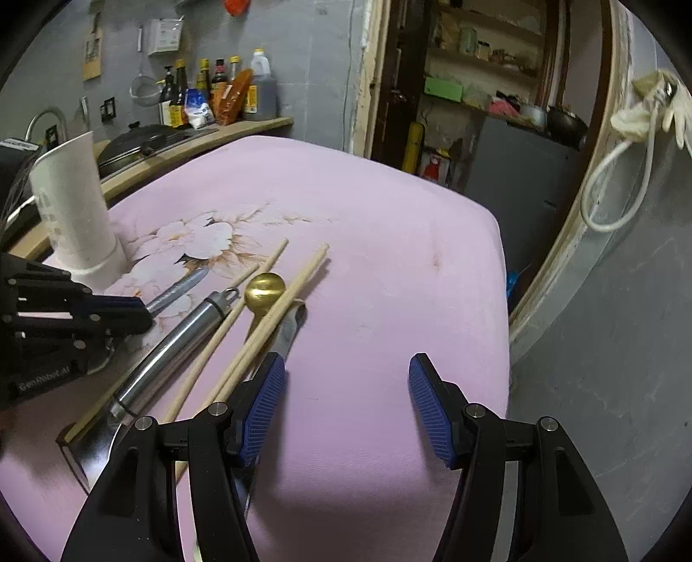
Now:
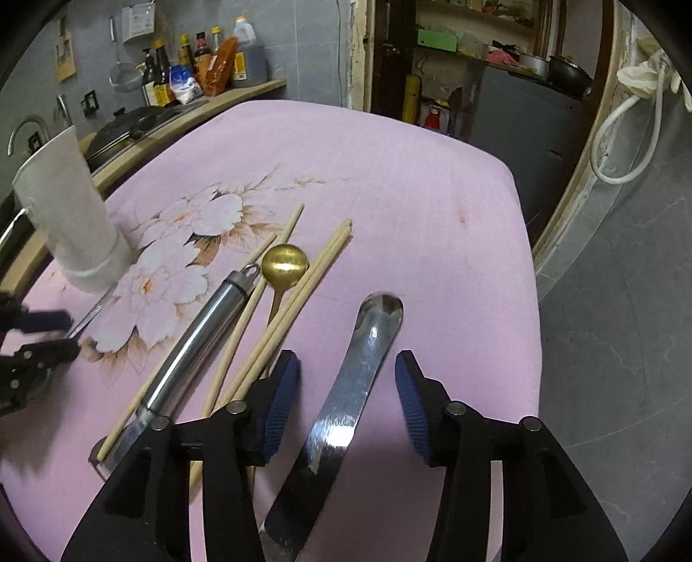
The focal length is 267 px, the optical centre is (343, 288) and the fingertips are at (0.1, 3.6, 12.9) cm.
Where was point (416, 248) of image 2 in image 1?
[387, 286]
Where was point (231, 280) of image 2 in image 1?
[211, 300]
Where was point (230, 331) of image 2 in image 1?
[204, 346]
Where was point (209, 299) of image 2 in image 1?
[189, 314]
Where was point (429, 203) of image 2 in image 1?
[405, 246]
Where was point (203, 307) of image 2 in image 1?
[182, 320]
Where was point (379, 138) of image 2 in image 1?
[367, 182]
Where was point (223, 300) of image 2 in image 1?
[201, 317]
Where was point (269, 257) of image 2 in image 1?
[251, 284]
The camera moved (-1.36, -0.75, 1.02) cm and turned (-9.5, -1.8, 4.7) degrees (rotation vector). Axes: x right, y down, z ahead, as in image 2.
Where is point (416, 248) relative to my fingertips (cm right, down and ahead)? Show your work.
Same point in image 1: (387, 286)
Lens distortion: too large to triangulate
Estimated depth ~ 17.1 cm
Right of the camera ~ 4.9 cm
Down from the camera ~ -2.7 cm
From the fingertips = (right, down, depth) - fingertips = (4.9, -2.7, 17.1) - (0.1, 3.6, 12.9) = (4.8, -6.3, 4.2) cm
Is that point where the fingertips would close? no
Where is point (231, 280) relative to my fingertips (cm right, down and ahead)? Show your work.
Same point in image 1: (211, 300)
Lens distortion: too large to triangulate
Estimated depth ~ 14.3 cm
Right of the camera ~ -6.4 cm
Down from the camera ~ -0.5 cm
From the fingertips = (right, down, depth) - fingertips = (-6.4, -0.5, 14.3) - (0.1, 3.6, 12.9) = (-6.5, -4.1, 1.4) cm
Is that point where the fingertips would close? no
